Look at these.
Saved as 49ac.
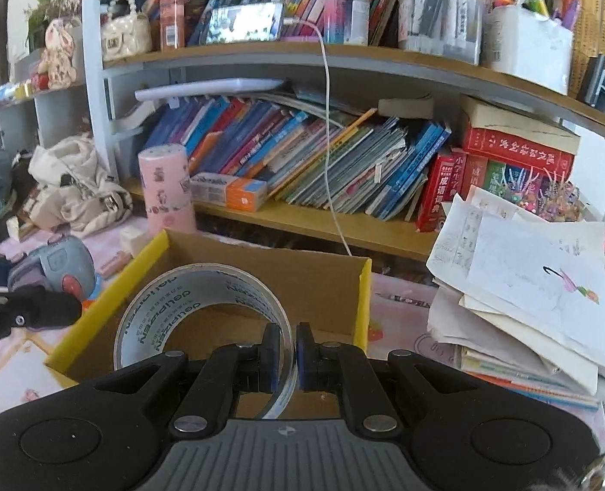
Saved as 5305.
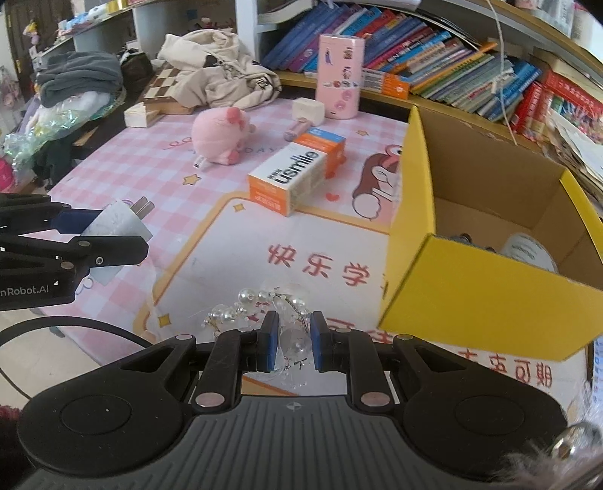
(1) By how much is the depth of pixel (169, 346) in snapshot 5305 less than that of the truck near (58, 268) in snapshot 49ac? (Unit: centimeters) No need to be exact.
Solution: 6
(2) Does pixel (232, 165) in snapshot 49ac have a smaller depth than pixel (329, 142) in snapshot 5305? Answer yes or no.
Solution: no
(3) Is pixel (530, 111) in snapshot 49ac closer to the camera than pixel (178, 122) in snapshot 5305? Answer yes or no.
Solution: yes
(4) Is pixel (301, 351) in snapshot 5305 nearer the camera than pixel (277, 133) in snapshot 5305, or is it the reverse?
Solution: pixel (301, 351) in snapshot 5305
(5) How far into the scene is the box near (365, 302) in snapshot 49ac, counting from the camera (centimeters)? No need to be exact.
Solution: 28
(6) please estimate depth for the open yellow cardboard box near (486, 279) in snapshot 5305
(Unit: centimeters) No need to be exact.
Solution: 15
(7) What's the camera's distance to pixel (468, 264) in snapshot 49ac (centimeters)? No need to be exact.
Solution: 31
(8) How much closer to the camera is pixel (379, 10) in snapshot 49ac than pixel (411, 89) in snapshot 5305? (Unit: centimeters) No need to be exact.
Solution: 13
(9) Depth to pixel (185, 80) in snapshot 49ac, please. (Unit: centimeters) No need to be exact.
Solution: 75
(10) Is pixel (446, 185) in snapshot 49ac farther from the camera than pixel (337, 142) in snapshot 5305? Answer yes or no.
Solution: yes
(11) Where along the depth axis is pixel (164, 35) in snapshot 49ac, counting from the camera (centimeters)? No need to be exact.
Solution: 44
